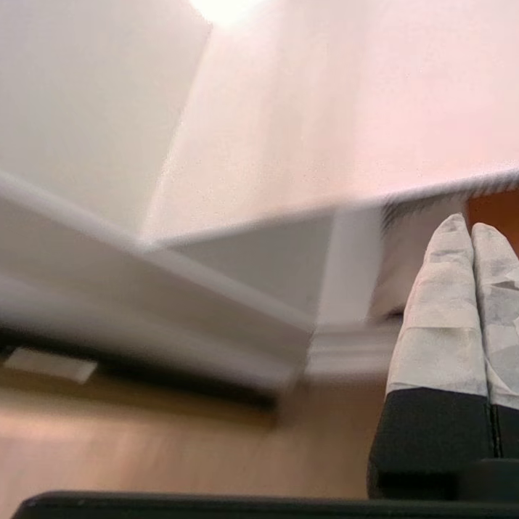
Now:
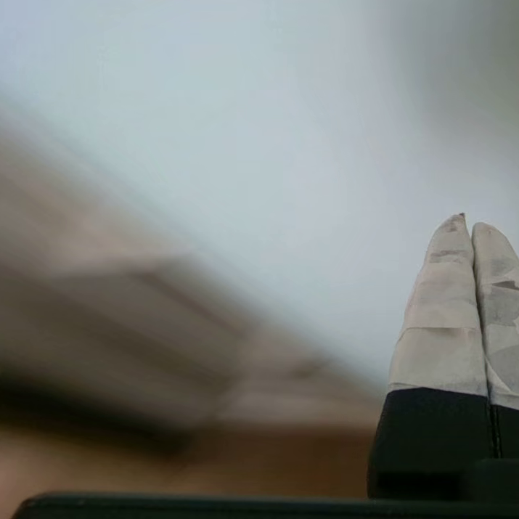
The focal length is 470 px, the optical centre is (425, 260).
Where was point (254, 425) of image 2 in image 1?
[335, 377]
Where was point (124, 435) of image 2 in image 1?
[223, 396]
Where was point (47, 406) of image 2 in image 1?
[155, 374]
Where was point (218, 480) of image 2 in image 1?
[311, 430]
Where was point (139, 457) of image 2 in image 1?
[239, 414]
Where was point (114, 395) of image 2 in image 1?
[208, 359]
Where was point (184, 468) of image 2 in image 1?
[279, 422]
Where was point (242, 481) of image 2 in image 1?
[332, 428]
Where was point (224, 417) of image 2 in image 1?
[308, 372]
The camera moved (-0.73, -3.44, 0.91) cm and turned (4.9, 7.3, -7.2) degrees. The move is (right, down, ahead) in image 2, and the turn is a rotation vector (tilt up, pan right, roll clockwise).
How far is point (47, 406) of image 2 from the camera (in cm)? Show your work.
Same point in image 1: (155, 374)
Lens distortion: too large to triangulate
Depth by eye ≈ 81.1 cm
